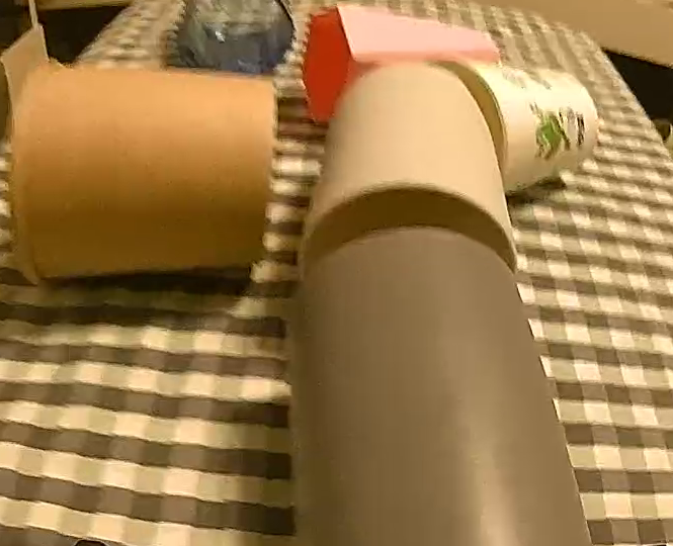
checked tablecloth (x, y) - (39, 412)
the grey-and-cream cup at (434, 390) distance to camera - 132 mm.
3D dist the printed white cup at (547, 127) to the surface at (372, 248) - 138 mm.
depth of the surface at (501, 208) - 195 mm.
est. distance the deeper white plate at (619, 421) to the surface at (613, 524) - Not in this picture.
